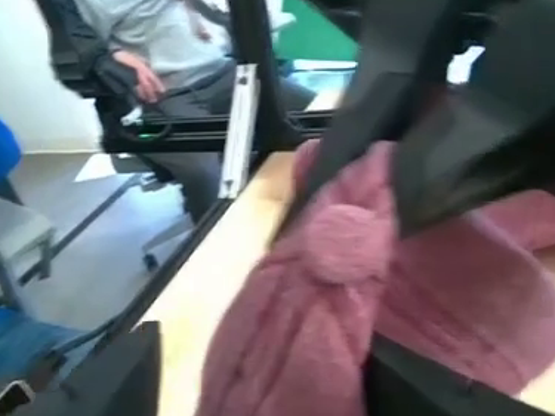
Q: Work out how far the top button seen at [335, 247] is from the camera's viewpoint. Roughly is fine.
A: The distance from the camera to the top button seen at [335, 247] is 9 cm.
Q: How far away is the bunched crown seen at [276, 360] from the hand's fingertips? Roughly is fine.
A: Measured from the fingertips, the bunched crown seen at [276, 360] is 2 cm away.
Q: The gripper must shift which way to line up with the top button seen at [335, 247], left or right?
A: Relative to the end effector, the top button seen at [335, 247] falls on the right.
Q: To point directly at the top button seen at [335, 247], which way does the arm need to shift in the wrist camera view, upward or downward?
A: As shown by the wrist cam, the gripper reaches the top button seen at [335, 247] in aim by moving up.
